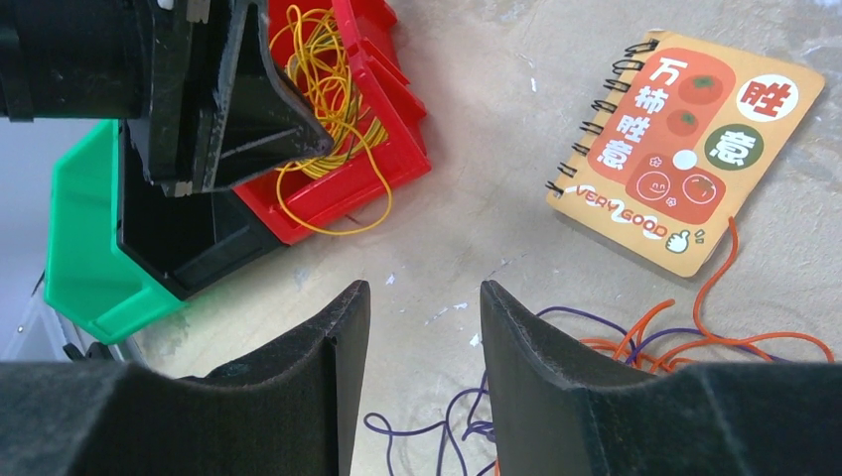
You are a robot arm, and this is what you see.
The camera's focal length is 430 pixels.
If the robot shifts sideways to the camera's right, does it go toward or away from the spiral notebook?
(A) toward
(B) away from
(A) toward
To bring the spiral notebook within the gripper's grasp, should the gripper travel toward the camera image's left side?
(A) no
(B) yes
(A) no
